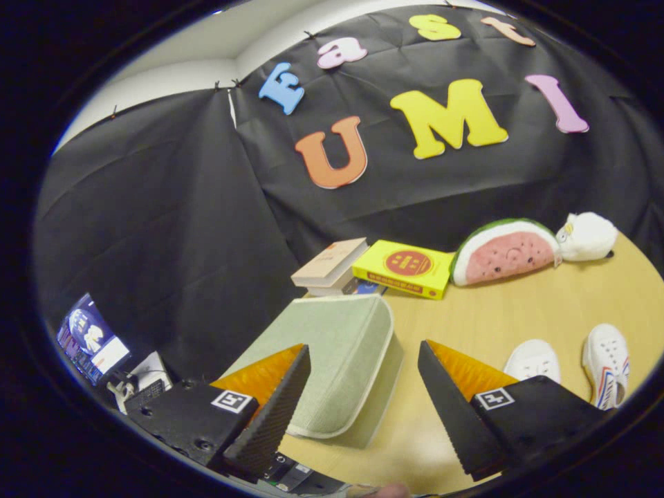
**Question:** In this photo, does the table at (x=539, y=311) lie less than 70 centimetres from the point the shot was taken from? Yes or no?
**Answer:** Yes

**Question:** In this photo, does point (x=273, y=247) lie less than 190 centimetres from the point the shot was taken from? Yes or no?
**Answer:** Yes

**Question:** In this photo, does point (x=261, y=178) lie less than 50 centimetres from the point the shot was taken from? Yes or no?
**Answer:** No

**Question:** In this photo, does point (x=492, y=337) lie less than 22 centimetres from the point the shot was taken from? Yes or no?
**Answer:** No

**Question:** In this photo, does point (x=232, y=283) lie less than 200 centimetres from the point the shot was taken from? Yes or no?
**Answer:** Yes

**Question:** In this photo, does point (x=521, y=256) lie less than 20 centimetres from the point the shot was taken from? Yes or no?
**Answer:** No

